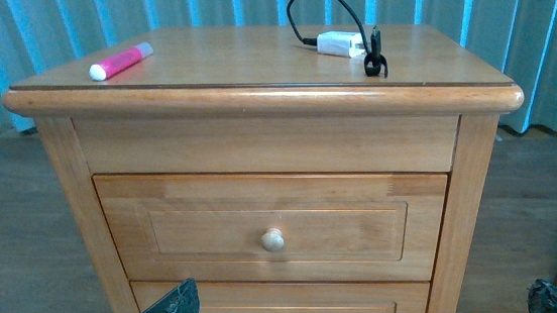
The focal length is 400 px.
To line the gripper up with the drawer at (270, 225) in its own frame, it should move 6.7 cm left and 17.9 cm down.
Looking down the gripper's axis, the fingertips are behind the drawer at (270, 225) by 29.5 cm.
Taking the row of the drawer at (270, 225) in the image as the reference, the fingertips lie below it.
